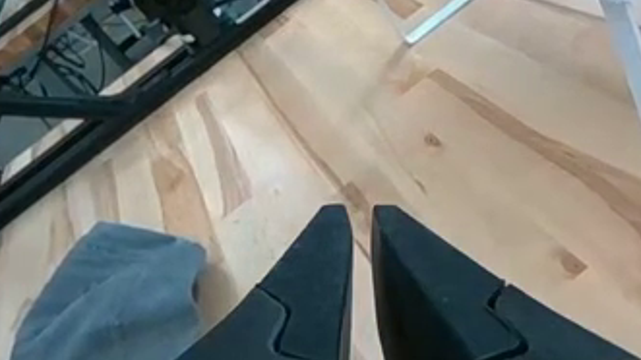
Pixel [556, 35] nearer to the lens than pixel [547, 202]?
no
So how far away from us is pixel [144, 314] in this picture? Roughly is fine. Don't use digits.
forty centimetres
Looking at this photo, what's the depth of pixel [531, 184]? Roughly is fine. Don't use digits.
thirty-eight centimetres
Tell me which of pixel [314, 304] and pixel [599, 177] sits nearer to the lens.
pixel [314, 304]
Estimate the camera's range to pixel [380, 159]. Roughly is fine. Don't use digits.
forty-seven centimetres
Compute the norm of the vector from pixel [314, 304] to pixel [531, 184]. Roughly is fine. Don't use digits.
thirty-three centimetres
